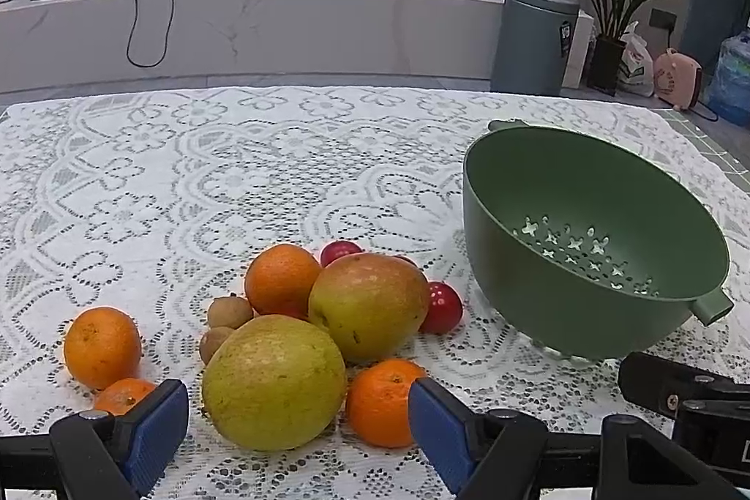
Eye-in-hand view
From the camera's view, which side of the red fruit near column 446, row 311 should you push, left or right, to slide it away from the yellow-green fruit near column 276, row 380?
=> left
If the robot was trying to centre the grey bin near column 540, row 17, did its aim overshoot to the right?
=> no
From the camera's view, does putting your hand on the left side of the red fruit near column 446, row 311 and pushing move the red fruit near column 446, row 311 toward the yellow-green fruit near column 276, row 380?
=> no
